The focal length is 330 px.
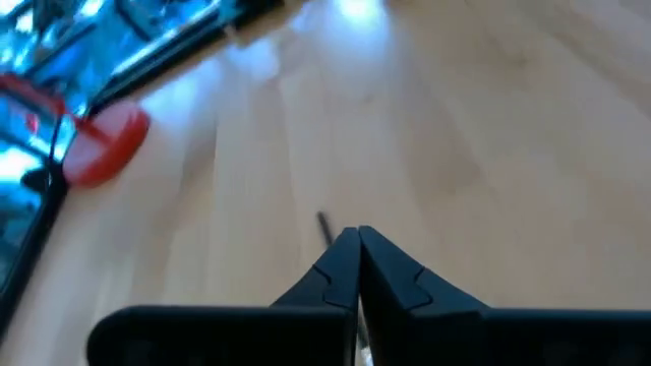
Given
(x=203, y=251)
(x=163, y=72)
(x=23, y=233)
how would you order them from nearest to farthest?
(x=203, y=251), (x=23, y=233), (x=163, y=72)

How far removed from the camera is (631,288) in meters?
0.16

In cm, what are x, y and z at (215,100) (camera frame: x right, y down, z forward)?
(-15.3, -11.7, 44.4)

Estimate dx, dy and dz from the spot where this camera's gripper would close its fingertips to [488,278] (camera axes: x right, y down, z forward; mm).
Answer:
(81, 33, 78)

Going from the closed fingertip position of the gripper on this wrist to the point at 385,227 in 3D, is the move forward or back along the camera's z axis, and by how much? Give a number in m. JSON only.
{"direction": "forward", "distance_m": 0.124}

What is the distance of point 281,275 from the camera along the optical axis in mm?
251

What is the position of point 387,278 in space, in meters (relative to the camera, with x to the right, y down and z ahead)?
(0.012, 0.019, 0.070)

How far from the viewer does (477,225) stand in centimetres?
20.6

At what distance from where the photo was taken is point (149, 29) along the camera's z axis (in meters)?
1.86

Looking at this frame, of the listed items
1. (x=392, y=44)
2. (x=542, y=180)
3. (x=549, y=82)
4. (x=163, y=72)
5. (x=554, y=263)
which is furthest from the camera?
(x=163, y=72)

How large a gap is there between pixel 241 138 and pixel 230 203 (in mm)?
85

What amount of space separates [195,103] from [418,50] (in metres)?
0.31

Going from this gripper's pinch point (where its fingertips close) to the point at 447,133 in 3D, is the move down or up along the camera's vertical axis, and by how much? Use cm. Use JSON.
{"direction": "up", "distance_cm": 5.9}

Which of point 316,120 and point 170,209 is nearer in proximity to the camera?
point 316,120

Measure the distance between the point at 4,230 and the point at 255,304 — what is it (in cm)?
46.5

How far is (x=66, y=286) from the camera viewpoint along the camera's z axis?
14.71 inches

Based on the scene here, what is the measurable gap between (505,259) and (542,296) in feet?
0.08

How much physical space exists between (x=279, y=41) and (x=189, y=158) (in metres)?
0.20

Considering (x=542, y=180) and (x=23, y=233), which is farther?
(x=23, y=233)

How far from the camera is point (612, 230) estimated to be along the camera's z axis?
0.17 meters

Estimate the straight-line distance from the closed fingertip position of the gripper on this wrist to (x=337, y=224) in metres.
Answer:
0.14

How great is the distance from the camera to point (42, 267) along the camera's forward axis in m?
0.42

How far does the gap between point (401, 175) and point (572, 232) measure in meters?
0.11

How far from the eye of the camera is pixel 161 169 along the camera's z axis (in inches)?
16.25

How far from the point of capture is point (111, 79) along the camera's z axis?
63.2cm

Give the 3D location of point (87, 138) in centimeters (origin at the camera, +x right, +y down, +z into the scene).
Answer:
(-36.6, -7.3, 49.6)

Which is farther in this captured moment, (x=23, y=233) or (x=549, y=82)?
(x=23, y=233)
